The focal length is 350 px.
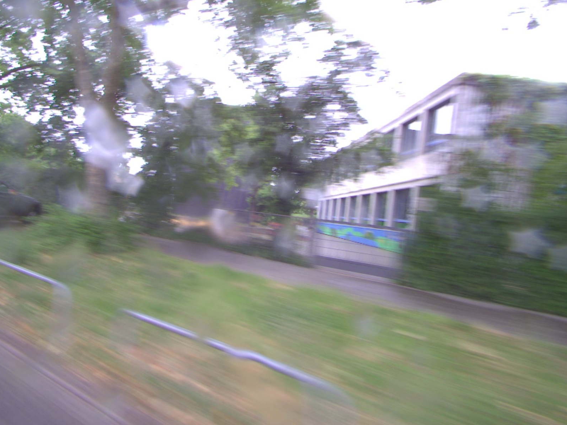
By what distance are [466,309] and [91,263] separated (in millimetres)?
7319

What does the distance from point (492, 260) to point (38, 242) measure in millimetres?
10146

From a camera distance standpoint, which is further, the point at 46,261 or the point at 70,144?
the point at 70,144

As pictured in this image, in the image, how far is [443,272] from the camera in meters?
7.86

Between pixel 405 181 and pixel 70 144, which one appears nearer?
pixel 70 144

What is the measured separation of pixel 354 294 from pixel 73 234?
6290 mm

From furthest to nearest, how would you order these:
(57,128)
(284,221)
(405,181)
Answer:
(405,181) → (57,128) → (284,221)

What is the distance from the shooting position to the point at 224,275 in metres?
6.94

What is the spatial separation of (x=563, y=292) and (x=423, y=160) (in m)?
11.3

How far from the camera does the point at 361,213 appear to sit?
26.2 meters

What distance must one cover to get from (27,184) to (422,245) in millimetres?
18556

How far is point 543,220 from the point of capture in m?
7.16

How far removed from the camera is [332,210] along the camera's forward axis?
3452 cm

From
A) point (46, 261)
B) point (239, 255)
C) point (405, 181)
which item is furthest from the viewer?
point (405, 181)

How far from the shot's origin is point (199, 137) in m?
13.0

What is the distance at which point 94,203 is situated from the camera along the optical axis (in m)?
8.15

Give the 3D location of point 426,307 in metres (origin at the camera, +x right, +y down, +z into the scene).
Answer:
(2.54, 1.62, 6.30)

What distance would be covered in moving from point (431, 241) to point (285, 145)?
19.4 feet

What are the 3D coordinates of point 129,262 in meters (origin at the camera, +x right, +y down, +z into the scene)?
(-3.39, 1.06, 7.52)

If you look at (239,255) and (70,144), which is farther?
(70,144)

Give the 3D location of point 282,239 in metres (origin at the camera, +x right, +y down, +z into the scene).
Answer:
(-0.04, 0.80, 10.52)

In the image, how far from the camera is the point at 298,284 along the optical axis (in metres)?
6.41

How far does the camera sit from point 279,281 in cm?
718
